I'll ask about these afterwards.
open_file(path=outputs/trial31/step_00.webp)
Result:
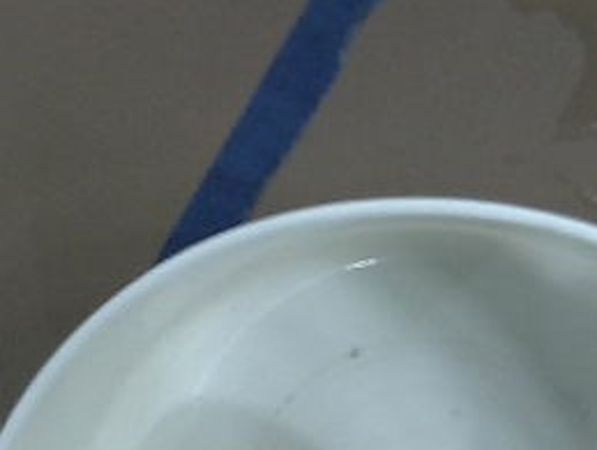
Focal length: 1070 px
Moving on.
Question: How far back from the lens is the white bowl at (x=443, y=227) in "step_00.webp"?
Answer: 16.4cm

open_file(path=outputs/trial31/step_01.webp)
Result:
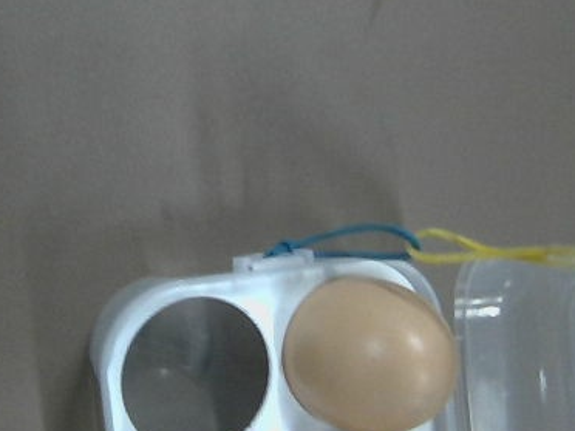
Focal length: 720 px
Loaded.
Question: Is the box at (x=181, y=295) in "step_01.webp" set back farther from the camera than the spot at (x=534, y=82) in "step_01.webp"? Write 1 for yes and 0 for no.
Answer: 0

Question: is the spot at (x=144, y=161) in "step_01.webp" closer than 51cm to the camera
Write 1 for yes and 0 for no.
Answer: 1

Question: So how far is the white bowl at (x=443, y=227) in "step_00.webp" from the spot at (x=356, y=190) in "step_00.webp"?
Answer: 1.6cm

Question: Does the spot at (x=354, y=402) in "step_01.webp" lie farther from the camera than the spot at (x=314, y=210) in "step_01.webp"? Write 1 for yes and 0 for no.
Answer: 0

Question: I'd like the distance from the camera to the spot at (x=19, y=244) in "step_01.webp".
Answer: 20.1cm

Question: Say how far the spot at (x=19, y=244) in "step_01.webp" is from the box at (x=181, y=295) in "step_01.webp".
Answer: 5.2cm

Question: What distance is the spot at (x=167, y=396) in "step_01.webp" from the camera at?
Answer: 21.5cm

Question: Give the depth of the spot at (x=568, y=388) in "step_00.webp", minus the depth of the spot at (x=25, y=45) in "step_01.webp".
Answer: -3.2cm

